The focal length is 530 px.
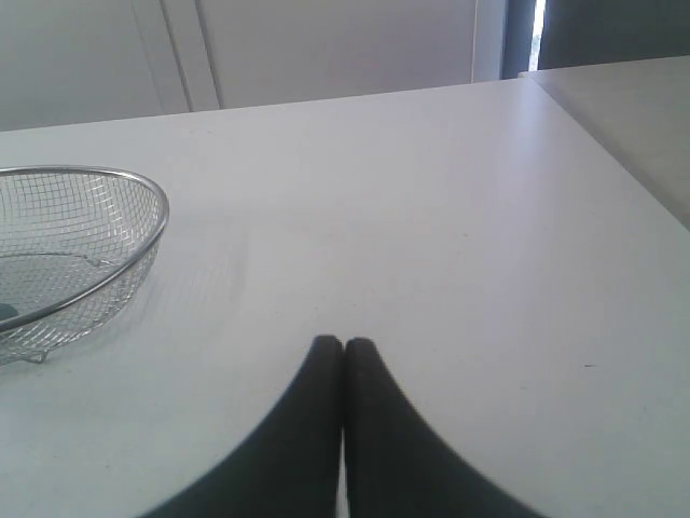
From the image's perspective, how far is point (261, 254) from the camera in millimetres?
426

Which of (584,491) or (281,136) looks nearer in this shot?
(584,491)

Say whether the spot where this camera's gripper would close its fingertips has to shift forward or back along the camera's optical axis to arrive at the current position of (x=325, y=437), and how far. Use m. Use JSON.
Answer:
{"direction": "back", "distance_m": 0.043}

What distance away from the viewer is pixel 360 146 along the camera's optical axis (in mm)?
567

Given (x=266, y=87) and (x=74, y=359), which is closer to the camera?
(x=74, y=359)

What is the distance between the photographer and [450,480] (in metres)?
0.066

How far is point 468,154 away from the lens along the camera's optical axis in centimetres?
52.4

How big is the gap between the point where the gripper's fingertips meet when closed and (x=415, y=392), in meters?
0.196

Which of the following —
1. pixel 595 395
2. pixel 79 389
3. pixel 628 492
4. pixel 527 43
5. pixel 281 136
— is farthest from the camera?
pixel 527 43

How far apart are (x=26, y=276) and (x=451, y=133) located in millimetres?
419

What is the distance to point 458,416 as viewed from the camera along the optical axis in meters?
0.288

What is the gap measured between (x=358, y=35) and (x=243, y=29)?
0.677 ft

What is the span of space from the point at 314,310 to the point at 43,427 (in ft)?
0.571

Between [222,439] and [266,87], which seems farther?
[266,87]

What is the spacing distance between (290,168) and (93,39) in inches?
24.99

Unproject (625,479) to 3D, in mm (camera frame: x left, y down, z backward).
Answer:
(-132, 114, -251)

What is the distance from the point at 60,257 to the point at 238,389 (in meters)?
0.229

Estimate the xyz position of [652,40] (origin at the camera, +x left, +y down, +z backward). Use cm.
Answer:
(-50.8, -32.3, -88.2)

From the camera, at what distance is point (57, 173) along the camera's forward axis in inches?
17.52

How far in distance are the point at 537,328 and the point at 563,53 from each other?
2.517ft

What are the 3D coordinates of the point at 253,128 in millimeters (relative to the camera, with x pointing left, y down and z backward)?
(107, -129, -636)

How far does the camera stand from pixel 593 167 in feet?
1.576

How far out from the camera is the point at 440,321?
0.346m

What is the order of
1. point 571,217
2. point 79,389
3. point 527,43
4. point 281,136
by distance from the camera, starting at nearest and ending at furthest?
point 79,389 < point 571,217 < point 281,136 < point 527,43

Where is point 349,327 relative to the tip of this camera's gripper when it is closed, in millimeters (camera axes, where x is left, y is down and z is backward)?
(-5, 28, -230)

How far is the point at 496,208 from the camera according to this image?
0.443 m

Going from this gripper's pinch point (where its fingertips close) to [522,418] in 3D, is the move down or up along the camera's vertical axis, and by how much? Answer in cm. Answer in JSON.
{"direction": "down", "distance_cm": 6.4}
